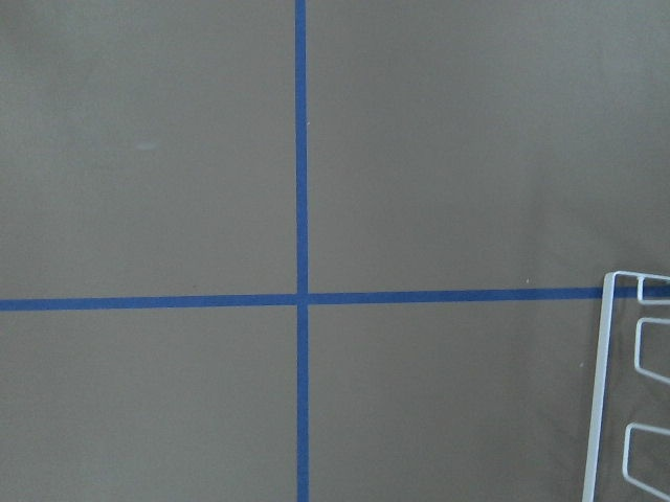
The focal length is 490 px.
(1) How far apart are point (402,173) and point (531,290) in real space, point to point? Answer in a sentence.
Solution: Taking depth into account, point (402,173) and point (531,290) are 0.156 meters apart.
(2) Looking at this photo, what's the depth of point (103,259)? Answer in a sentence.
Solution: In this image, the depth of point (103,259) is roughly 0.439 meters.
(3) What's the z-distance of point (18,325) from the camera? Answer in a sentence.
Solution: In this image, the depth of point (18,325) is roughly 0.433 meters.
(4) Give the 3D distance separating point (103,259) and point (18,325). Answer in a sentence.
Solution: distance from point (103,259) to point (18,325) is roughly 0.095 meters
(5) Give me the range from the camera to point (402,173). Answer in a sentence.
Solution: From the lens, point (402,173) is about 0.444 meters away.
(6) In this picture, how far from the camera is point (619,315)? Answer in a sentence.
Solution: The camera is separated from point (619,315) by 0.427 meters.
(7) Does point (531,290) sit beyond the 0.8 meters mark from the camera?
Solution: Nope
